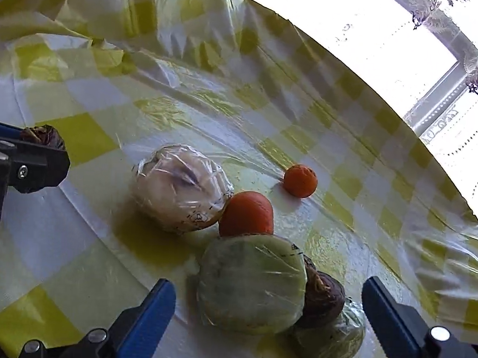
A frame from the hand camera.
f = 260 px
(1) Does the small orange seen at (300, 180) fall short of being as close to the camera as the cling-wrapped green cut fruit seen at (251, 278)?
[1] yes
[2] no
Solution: 1
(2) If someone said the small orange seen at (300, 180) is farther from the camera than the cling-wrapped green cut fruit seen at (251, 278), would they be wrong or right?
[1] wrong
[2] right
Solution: 2
